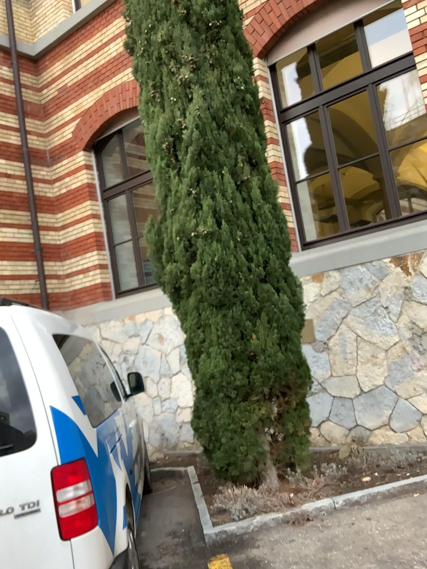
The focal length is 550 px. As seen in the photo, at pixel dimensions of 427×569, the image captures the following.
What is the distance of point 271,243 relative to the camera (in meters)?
4.65

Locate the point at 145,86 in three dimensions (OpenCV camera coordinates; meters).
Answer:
(-0.62, -1.80, 4.96)

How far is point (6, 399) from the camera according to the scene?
2.38 meters

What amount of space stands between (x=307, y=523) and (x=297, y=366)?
4.01ft

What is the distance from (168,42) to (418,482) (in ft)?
13.8

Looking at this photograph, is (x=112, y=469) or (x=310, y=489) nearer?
(x=112, y=469)

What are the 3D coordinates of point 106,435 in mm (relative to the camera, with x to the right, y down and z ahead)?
(-591, 841, 3094)

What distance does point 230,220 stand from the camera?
4.52 metres

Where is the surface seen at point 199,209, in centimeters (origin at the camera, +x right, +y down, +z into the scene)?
(-11, -62, 455)

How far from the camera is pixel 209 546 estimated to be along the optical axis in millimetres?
3902

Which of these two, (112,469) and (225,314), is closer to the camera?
(112,469)

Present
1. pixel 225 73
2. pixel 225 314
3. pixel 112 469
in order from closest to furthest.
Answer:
1. pixel 112 469
2. pixel 225 314
3. pixel 225 73

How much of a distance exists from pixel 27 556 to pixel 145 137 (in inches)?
142

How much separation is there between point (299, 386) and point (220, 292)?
1.09 m

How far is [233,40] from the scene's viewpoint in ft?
15.8

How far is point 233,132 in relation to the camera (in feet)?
15.4

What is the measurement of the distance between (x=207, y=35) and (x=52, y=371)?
3.51m

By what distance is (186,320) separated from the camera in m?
4.70

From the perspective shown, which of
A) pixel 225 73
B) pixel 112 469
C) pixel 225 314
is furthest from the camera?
pixel 225 73

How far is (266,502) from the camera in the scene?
4.35 metres

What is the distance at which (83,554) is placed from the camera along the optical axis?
2.35 metres

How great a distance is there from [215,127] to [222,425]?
249cm
